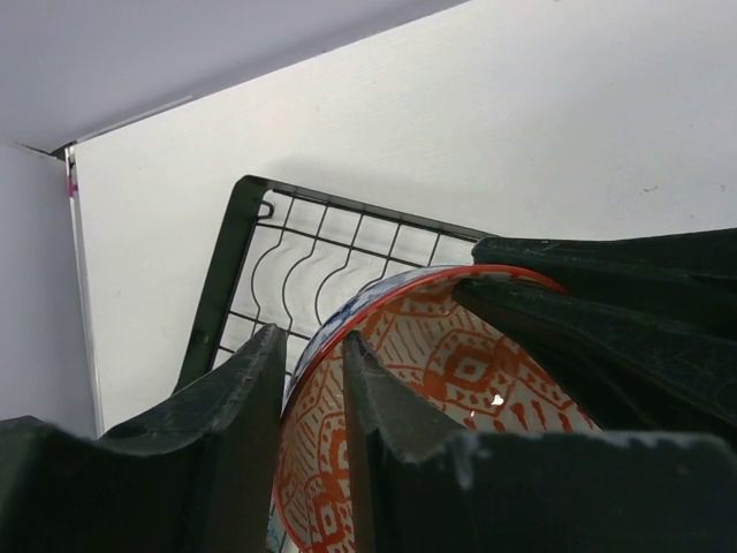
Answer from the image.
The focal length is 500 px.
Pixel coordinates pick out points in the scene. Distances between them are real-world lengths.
What's the spatial distance between the spot at [211, 199] and the spot at [209, 134]? -> about 2.8 in
Looking at this photo, is the spot at [274, 394] farther from the camera than the spot at [135, 335]? Yes or no? -> no
How far into the scene is the spot at [387, 60], counting from the camera? -> about 18.7 in
The spot at [274, 394] and the spot at [179, 277]: distance? -> about 17.0 in
Estimate depth: the spot at [209, 134]. -> about 20.6 in
Depth estimate for the spot at [179, 277], please. -> about 20.5 in
The spot at [211, 199] is how far from the camera? -> about 20.4 in
